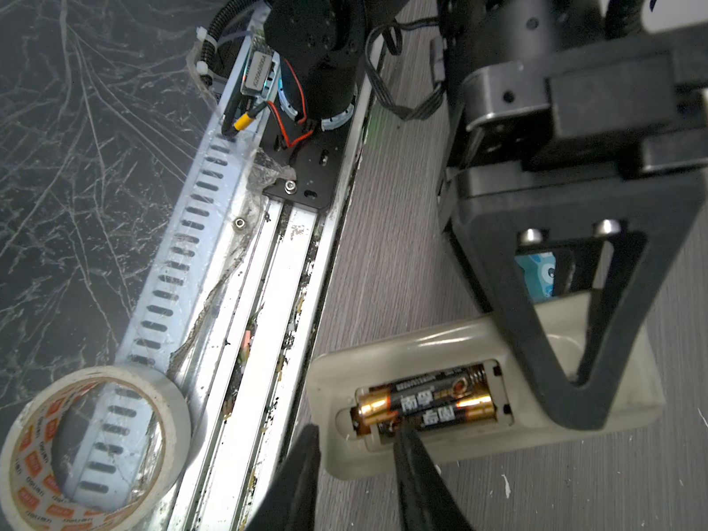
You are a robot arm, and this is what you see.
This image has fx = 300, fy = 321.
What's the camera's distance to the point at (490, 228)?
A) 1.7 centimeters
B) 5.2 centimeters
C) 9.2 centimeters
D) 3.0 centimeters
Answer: C) 9.2 centimeters
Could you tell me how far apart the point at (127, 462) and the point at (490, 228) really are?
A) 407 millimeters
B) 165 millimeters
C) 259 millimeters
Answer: C) 259 millimeters
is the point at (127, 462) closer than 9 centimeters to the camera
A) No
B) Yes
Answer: A) No
